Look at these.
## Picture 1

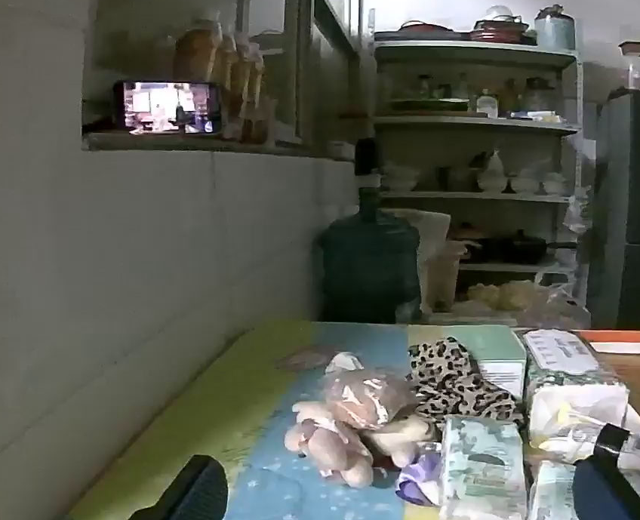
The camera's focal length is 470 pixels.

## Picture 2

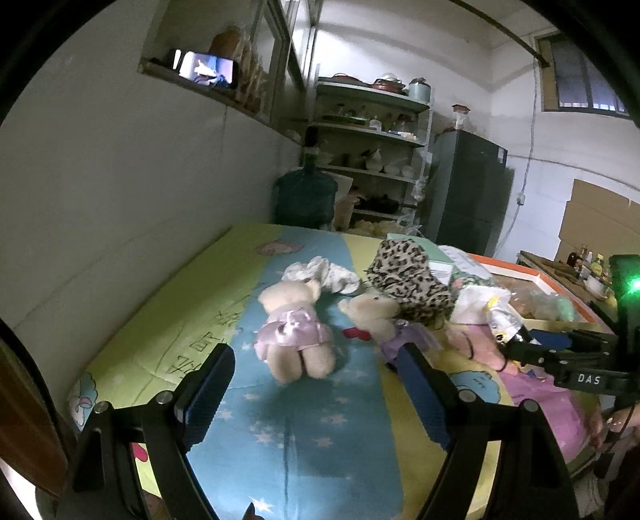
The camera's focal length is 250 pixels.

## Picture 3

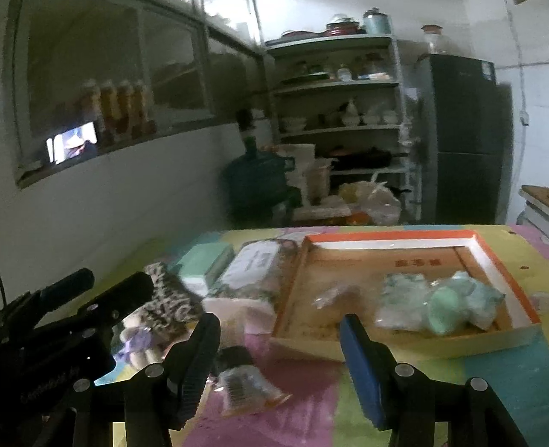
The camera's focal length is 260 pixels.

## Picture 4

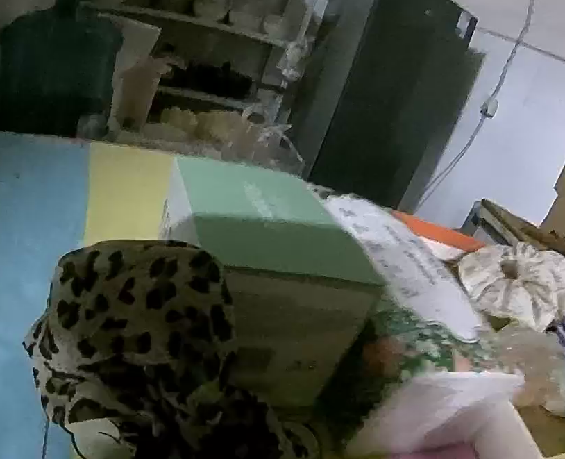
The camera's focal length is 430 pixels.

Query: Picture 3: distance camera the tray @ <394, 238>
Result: 0.391 metres.
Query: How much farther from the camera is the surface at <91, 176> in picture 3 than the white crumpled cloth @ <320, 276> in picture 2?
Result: 0.240 metres.
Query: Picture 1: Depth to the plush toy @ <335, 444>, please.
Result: 0.281 metres.
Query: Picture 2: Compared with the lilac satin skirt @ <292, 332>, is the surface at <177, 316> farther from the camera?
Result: Yep.
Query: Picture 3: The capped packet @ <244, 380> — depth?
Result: 0.189 metres.
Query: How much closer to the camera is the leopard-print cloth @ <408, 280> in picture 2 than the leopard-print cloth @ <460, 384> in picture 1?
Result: 0.092 metres.
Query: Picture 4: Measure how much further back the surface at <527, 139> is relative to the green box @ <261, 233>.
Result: 1.579 metres.
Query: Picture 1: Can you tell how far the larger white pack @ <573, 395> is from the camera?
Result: 0.311 metres.
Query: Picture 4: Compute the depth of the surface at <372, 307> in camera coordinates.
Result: 0.145 metres.
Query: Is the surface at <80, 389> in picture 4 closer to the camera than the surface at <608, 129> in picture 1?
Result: Yep.
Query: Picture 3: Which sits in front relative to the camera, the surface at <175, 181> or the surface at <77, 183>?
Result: The surface at <77, 183>.
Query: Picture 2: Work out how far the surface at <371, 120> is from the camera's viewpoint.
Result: 1.879 metres.
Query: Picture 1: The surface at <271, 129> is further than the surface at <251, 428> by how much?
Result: 0.434 metres.
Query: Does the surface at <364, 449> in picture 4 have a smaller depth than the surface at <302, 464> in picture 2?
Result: Nope.
